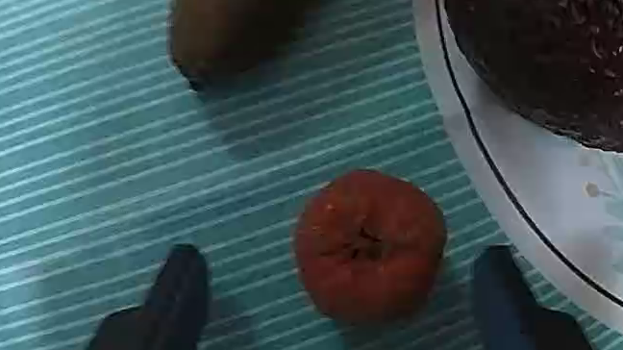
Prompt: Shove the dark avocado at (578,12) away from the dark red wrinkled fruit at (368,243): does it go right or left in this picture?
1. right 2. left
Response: 1

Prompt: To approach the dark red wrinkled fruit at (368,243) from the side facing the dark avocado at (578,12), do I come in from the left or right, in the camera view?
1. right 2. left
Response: 1

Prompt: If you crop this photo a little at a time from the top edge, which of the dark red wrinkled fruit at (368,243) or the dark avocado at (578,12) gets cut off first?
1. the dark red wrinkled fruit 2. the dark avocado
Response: 2

